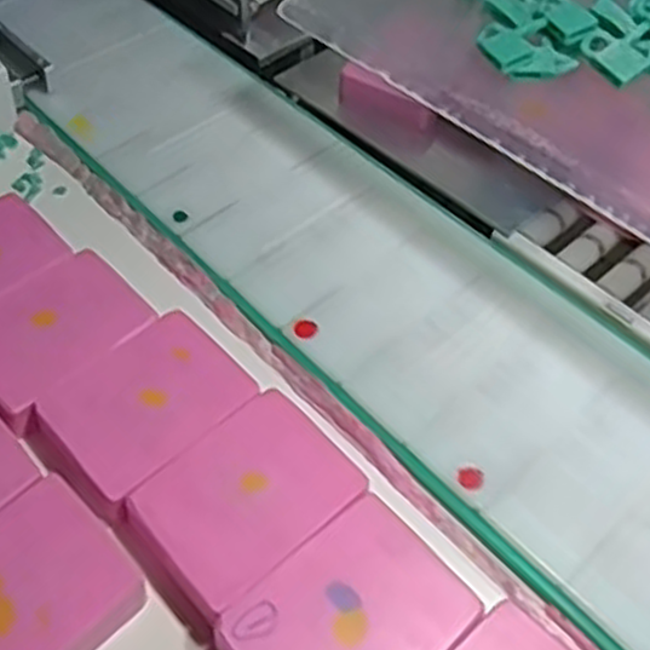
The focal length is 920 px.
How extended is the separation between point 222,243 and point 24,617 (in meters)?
0.196

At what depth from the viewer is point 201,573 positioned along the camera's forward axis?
1.123 feet

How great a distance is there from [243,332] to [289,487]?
0.304 feet

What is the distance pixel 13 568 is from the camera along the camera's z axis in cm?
33.9

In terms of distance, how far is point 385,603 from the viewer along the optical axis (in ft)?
1.115

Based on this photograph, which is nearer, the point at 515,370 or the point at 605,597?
the point at 605,597

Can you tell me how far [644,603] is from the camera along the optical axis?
0.358 meters

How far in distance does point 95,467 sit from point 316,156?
0.701 feet

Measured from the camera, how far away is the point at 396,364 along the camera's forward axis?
1.360 feet

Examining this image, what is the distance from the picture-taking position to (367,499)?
36.3 cm

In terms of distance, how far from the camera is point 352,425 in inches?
15.85

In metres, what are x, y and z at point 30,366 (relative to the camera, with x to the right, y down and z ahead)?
(-0.125, 0.017, 0.388)

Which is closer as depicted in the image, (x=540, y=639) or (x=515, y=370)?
(x=540, y=639)

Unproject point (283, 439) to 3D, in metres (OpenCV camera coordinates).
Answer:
(-0.017, 0.044, 0.377)

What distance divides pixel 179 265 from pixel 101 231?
0.052 m

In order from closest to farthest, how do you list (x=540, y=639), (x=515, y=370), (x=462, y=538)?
(x=540, y=639) < (x=462, y=538) < (x=515, y=370)

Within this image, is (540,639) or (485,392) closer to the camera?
(540,639)

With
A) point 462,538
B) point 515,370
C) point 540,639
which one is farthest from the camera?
point 515,370

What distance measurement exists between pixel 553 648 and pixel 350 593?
69 millimetres

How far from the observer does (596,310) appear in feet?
1.480

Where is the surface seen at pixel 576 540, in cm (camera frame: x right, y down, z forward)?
(9.3, 7.8, 37.2)

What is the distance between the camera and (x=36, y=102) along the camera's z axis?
51.0 centimetres

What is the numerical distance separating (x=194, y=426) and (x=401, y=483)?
87mm
